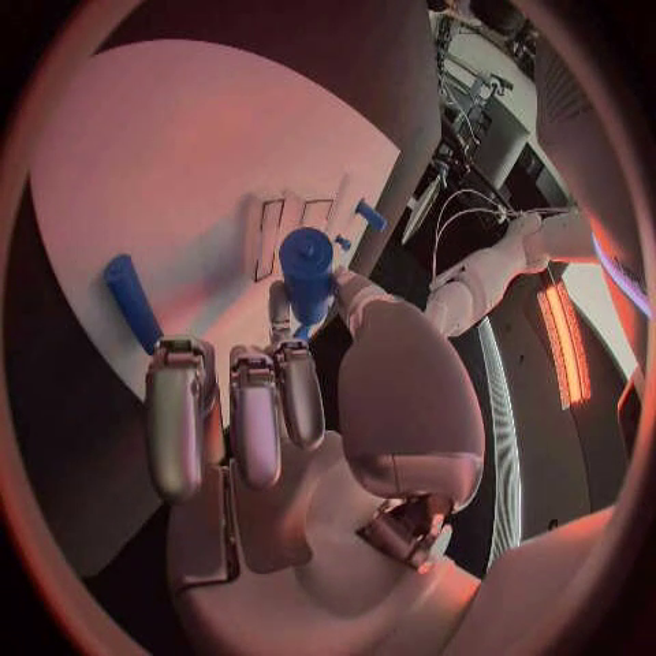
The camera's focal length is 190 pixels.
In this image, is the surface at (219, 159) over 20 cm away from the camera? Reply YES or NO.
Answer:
NO
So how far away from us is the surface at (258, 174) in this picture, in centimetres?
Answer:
about 9.5 cm
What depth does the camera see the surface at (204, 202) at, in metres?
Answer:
about 0.077 m
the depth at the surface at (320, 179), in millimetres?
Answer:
about 144 mm
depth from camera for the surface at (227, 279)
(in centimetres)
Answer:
about 12.4 cm
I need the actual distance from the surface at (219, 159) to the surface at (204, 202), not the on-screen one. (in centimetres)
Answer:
about 2.0 cm
